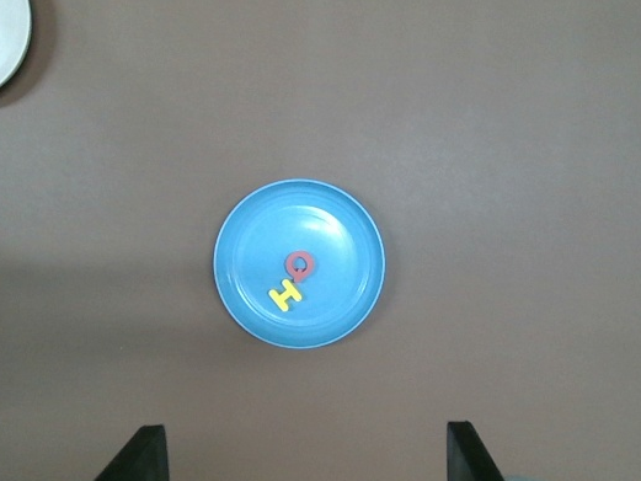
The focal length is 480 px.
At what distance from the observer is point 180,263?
58.1cm

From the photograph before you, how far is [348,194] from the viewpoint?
56.9cm

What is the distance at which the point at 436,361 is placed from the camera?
57.7cm

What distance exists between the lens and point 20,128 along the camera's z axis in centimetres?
57.8

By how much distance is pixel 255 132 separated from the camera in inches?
22.42

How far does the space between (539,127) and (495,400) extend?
0.338m

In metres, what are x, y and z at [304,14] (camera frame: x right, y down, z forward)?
(-0.018, -0.263, 0.560)

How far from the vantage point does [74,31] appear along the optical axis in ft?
1.869

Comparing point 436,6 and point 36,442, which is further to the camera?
point 36,442

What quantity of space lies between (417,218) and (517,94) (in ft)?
0.616

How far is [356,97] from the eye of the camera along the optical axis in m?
0.564

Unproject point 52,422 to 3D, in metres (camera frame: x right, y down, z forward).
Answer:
(-0.336, 0.229, 0.598)

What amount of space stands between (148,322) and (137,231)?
0.112m

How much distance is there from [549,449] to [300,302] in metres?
0.367

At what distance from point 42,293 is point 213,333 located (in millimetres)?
214

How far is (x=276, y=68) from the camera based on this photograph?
56.5 centimetres

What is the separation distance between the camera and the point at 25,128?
0.578 m

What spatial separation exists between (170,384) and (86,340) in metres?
0.116

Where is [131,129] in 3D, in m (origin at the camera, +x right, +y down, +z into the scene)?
(-0.223, -0.130, 0.574)

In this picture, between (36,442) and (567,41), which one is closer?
(567,41)
